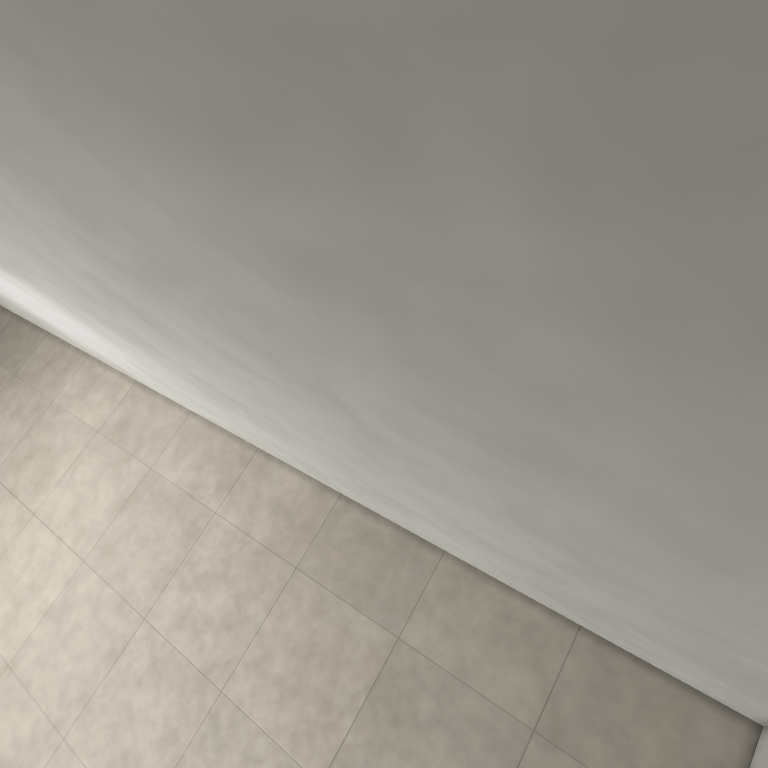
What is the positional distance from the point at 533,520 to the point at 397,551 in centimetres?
159.0

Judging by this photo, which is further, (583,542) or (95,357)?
(95,357)

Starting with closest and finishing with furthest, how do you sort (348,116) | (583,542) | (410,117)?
(410,117), (348,116), (583,542)

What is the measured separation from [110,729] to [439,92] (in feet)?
10.366

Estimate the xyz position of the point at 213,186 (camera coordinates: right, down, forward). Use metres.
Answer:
(-0.162, -0.188, 0.545)

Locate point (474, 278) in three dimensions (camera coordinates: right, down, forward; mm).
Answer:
(69, -80, 437)

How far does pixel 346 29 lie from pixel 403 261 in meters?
0.199

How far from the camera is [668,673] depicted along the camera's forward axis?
1969 millimetres

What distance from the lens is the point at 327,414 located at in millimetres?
1228

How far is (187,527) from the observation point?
3.021m

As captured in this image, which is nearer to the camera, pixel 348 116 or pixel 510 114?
pixel 510 114

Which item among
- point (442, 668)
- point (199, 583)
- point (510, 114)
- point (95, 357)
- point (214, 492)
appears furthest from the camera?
point (95, 357)

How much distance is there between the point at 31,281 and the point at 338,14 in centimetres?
217.4

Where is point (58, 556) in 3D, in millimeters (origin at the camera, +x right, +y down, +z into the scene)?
(-1842, 976, 3245)

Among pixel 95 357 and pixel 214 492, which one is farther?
pixel 95 357

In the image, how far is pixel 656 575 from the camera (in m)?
0.913

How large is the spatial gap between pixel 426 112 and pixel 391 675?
7.805ft

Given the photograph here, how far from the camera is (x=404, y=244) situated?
0.449m

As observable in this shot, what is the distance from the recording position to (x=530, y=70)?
259 millimetres

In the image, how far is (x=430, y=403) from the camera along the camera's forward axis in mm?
769

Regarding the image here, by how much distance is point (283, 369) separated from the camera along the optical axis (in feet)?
3.532

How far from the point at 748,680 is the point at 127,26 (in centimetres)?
160.2

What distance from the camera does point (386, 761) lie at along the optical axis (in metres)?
2.154
